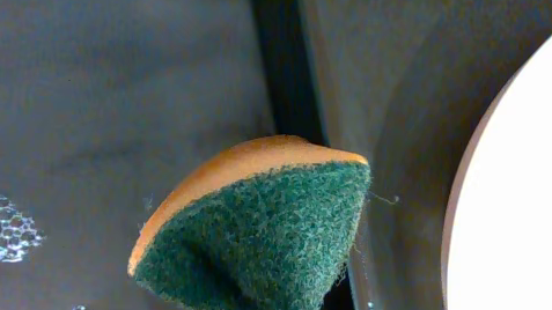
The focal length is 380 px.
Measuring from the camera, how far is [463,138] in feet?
0.407

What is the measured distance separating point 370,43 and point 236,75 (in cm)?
4.5

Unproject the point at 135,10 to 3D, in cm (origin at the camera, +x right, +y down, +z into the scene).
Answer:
(-4.1, -4.2, 11.4)

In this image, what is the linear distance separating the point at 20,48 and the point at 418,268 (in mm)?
139

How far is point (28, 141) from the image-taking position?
112 millimetres

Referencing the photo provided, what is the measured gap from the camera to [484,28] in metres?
0.125

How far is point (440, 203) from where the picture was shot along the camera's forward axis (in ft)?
0.401

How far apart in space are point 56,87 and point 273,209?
0.271 feet

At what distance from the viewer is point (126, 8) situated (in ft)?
0.375

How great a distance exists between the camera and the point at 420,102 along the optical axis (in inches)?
4.86

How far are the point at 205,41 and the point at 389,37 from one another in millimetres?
59

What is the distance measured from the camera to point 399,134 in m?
0.123

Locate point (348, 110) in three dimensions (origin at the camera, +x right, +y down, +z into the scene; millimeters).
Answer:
(23, -14, 120)

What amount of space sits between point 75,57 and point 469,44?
124 mm

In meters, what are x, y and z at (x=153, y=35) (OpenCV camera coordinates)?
(-0.036, -0.035, 0.114)

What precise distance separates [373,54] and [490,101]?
0.145 feet

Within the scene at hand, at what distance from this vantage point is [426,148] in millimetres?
123

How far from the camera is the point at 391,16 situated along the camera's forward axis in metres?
0.123
